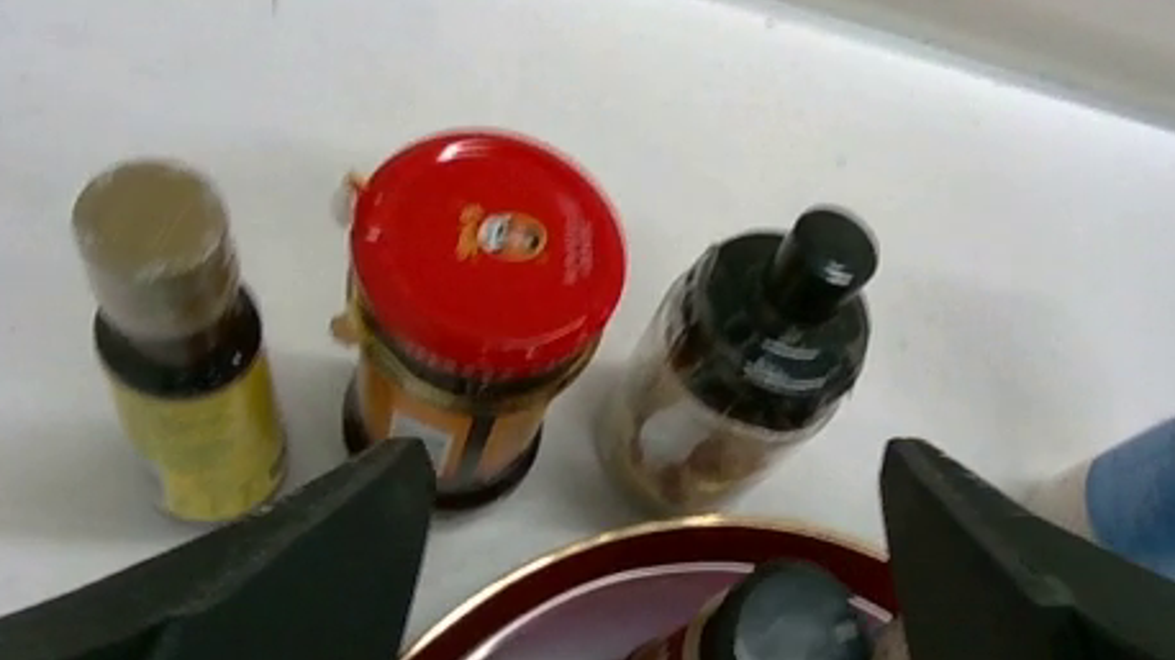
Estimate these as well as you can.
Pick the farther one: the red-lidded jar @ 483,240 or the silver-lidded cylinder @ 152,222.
the red-lidded jar
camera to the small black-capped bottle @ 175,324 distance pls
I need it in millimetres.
209 mm
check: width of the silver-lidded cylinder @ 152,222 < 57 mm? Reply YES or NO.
YES
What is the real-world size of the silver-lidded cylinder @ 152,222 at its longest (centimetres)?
3.7 cm
